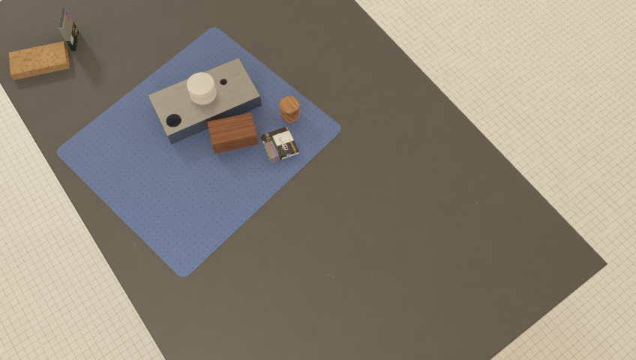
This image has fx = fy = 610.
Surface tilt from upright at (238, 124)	90°
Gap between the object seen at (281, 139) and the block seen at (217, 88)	47 mm
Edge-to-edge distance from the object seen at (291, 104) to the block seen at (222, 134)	43 mm
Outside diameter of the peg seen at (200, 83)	39 mm
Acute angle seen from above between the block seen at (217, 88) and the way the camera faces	62°
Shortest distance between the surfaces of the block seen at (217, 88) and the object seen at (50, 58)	154 mm
